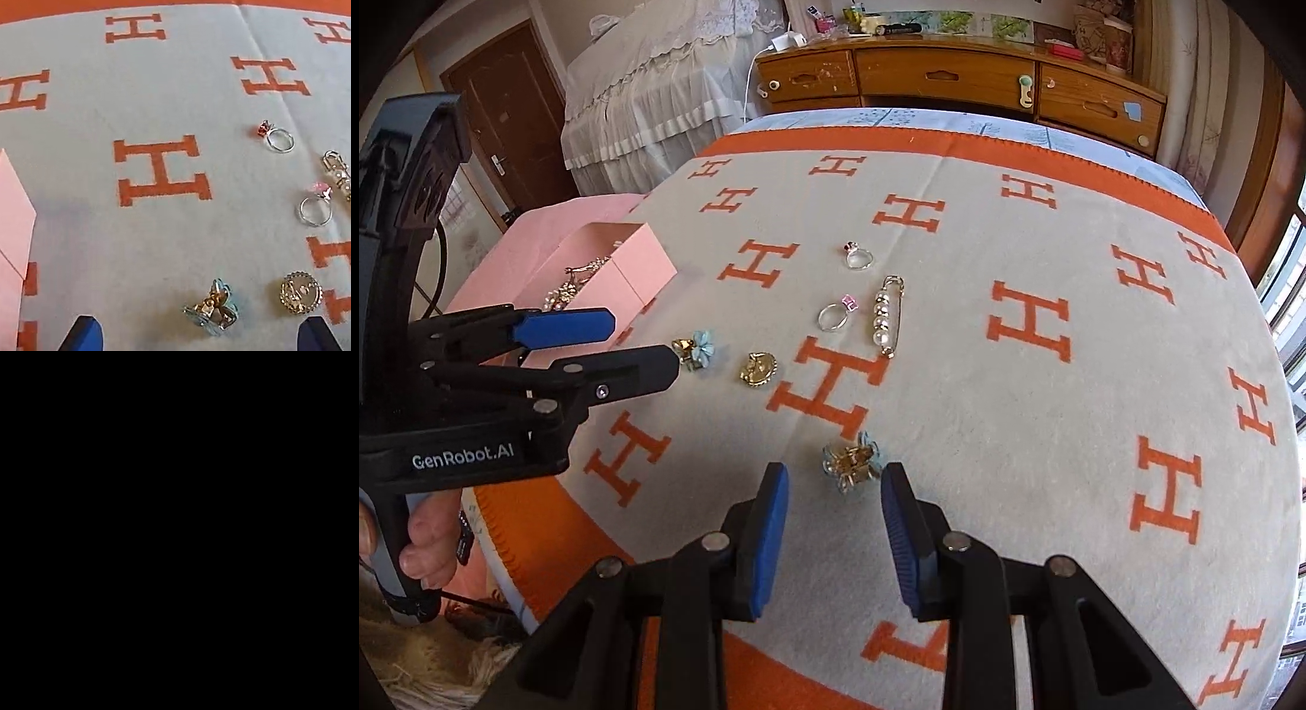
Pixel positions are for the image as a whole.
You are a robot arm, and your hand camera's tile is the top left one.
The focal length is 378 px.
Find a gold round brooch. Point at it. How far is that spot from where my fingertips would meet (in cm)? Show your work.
Where the fingertips would meet: at (194, 327), depth ≈ 13.1 cm
Gold round brooch: at (301, 295), depth ≈ 16.1 cm
Forward = object depth - fingertip depth = 16.1 - 13.1 = 3.0 cm
Right of the fingertips ≈ 4.7 cm
Down from the fingertips ≈ -0.6 cm
Total distance = √(forward² + right² + down²) = √(3.0² + 4.7² + (-0.6)²) = 5.6 cm
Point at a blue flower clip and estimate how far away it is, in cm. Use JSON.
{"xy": [213, 308], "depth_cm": 15.3}
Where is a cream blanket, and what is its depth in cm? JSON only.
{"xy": [137, 108], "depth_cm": 21.7}
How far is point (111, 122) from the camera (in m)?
0.210
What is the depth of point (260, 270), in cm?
16.9
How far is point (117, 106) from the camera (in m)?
0.217
